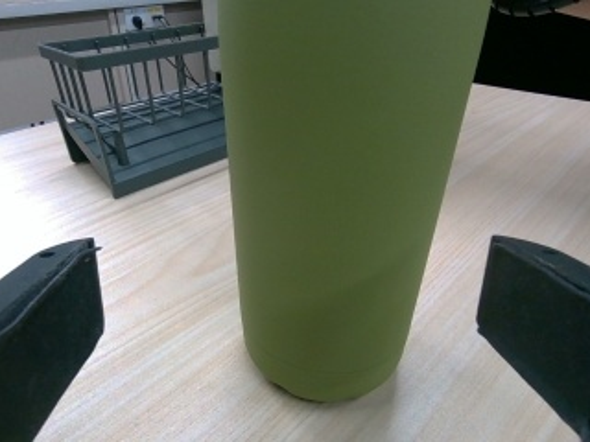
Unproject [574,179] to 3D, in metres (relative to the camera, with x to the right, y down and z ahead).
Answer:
(0.218, -0.033, 0.333)

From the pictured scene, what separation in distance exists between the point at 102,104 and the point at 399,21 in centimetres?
178.0

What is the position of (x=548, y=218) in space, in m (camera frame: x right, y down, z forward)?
(0.168, -0.002, 0.282)

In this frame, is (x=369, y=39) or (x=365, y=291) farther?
(x=365, y=291)

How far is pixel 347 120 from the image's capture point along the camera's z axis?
0.094m

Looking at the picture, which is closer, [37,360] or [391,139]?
[37,360]

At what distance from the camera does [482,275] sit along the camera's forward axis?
229 millimetres

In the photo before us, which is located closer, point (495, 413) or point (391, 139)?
point (391, 139)

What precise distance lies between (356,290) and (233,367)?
3.12 inches

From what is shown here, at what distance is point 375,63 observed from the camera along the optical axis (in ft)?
0.285

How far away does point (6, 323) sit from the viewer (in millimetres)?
56

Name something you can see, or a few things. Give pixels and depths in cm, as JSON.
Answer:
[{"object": "bottle", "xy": [338, 185], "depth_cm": 10.2}, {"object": "basket", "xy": [144, 111], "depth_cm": 37.6}]

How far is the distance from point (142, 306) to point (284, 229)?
123 millimetres

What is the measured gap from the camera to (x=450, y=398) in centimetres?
16.3

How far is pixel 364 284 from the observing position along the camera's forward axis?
0.397ft

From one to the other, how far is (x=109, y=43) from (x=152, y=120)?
0.073m

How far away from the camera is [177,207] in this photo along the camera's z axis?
0.943ft

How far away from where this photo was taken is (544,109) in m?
0.490
